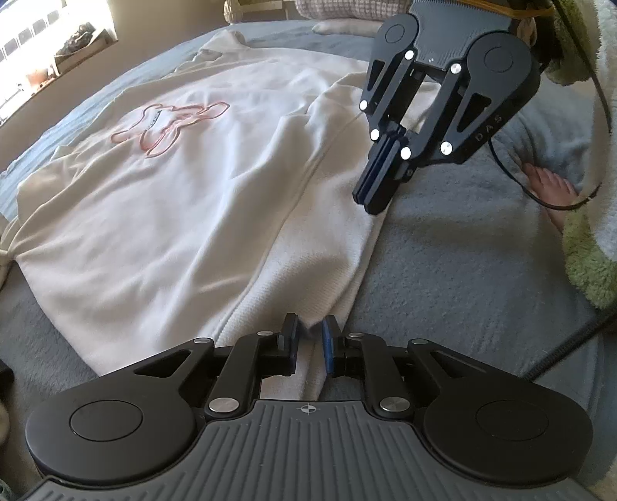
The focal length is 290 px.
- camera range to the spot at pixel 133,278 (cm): 19.1
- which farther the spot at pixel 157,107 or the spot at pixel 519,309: spot at pixel 157,107
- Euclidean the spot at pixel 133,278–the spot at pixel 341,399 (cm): 17.1
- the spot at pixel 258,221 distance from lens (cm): 20.1
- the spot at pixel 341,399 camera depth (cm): 14.6
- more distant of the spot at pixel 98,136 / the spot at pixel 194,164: spot at pixel 98,136
